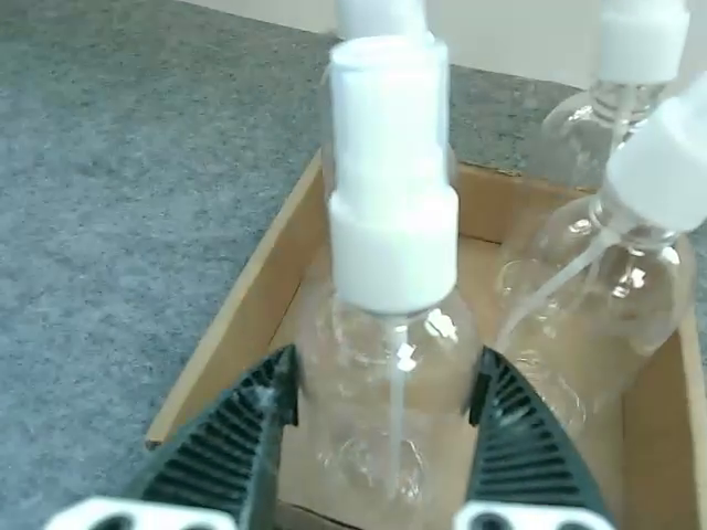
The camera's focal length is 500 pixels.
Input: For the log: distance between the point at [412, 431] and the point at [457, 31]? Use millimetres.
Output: Around 313 mm
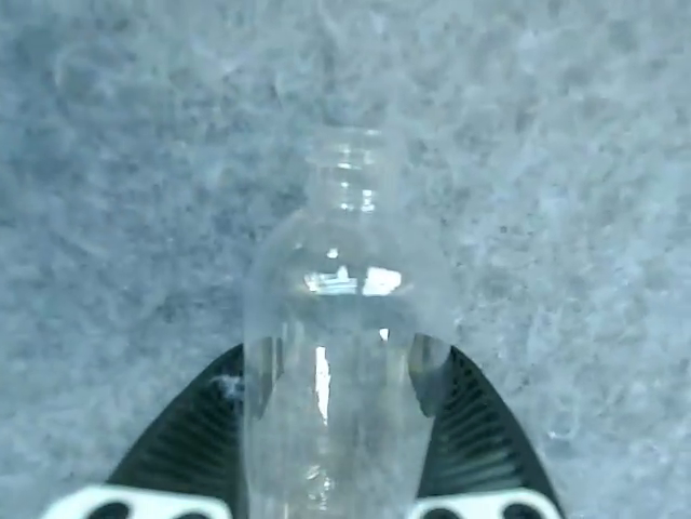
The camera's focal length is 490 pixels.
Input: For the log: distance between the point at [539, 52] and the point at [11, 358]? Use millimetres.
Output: Around 143 mm
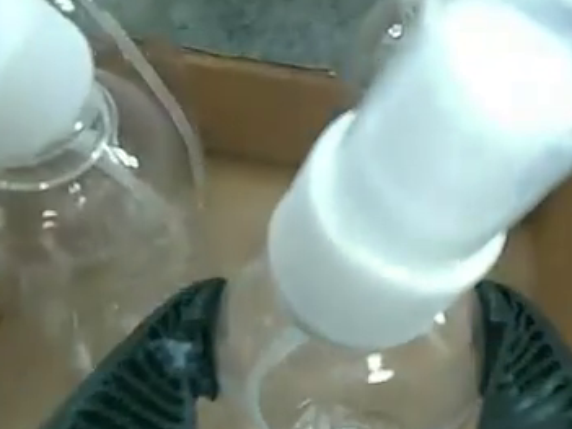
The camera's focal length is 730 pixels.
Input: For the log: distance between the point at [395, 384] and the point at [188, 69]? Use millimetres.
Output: Around 123 mm
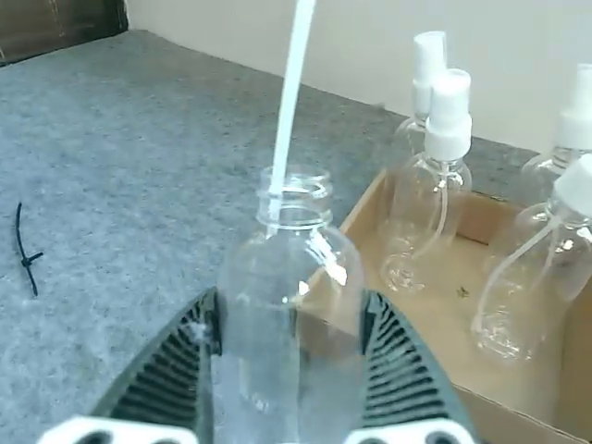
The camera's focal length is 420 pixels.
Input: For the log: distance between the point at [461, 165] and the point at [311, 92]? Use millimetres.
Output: Around 335 mm
